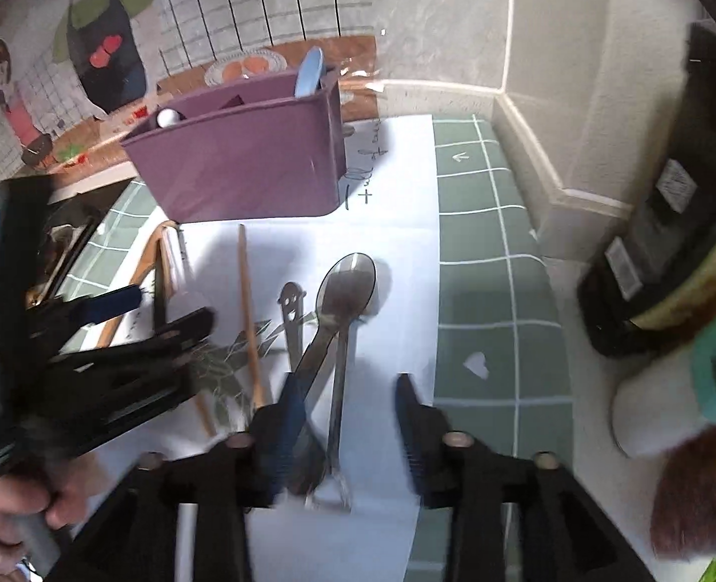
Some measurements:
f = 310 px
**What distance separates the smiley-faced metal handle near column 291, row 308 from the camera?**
8.0 inches.

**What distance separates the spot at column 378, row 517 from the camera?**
4.9 inches.

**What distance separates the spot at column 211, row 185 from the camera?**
8.8 inches.

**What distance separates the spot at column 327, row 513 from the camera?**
5.0 inches.

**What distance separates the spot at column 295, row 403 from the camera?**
3.9 inches.

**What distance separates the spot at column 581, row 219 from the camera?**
6.9 inches.

